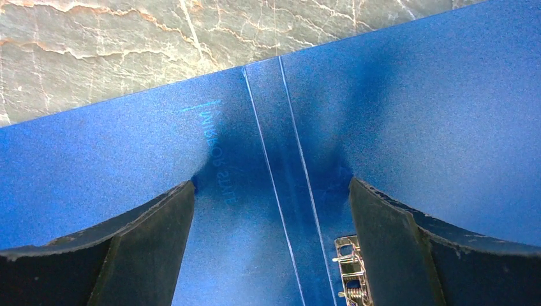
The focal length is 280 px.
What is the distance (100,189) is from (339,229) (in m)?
0.132

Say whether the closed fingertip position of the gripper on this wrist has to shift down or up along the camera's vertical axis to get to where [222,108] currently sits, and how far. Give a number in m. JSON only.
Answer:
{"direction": "up", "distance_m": 0.041}

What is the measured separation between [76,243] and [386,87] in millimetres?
134

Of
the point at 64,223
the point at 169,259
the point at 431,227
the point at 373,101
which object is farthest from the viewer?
the point at 64,223

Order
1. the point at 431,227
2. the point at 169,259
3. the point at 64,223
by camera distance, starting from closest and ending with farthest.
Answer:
the point at 431,227 → the point at 169,259 → the point at 64,223

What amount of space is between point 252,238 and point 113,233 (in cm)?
8.4

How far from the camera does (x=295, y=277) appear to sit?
0.158 m

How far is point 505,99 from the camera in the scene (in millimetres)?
133

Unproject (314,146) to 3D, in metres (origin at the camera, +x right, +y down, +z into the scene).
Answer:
(0.020, -0.004, 0.141)

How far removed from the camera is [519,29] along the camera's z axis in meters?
0.126

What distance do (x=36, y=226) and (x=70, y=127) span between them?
0.064 m

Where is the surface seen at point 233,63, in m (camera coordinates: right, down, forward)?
(-0.020, -0.044, 0.134)

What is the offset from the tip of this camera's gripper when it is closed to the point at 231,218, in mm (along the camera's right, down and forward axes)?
(-22, 17, 2)

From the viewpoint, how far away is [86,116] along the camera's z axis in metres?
0.141

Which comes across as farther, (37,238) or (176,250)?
(37,238)

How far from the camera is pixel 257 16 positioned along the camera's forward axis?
12.9cm

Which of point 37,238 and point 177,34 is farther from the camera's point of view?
point 37,238

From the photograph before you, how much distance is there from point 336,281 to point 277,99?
10.8cm

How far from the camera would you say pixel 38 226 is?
0.511 ft

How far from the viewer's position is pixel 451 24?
12.6cm

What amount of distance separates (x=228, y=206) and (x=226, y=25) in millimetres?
91

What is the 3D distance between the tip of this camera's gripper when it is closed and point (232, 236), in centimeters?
3.5

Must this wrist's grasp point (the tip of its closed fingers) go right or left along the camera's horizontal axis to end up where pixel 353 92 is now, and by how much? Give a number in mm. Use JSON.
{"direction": "right", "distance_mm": 40}

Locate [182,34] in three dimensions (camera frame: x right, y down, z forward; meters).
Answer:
(-0.044, -0.057, 0.131)

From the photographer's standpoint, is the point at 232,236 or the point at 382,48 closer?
the point at 382,48

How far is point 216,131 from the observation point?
0.141m

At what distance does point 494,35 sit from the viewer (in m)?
0.127
